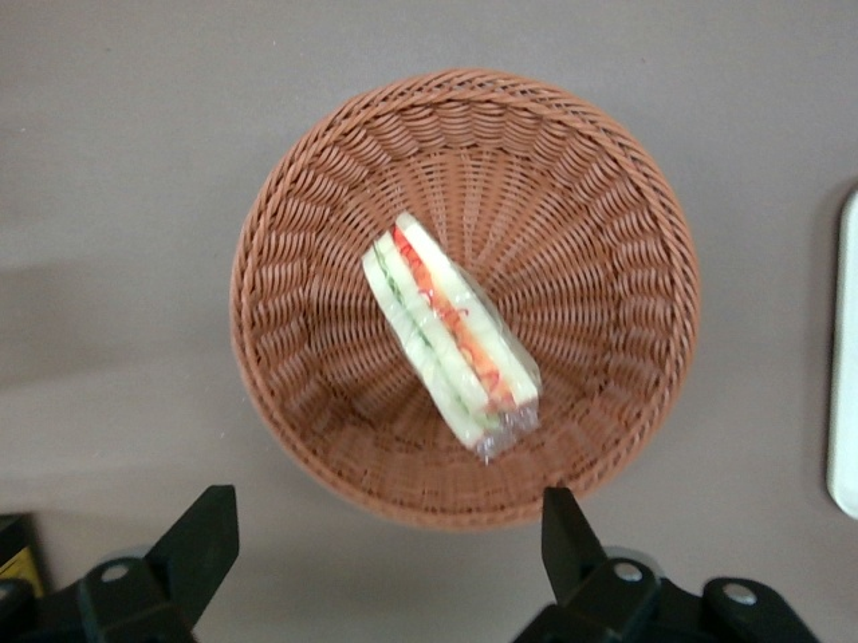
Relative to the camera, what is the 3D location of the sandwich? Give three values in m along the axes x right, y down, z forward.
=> (0.009, 0.000, 0.284)
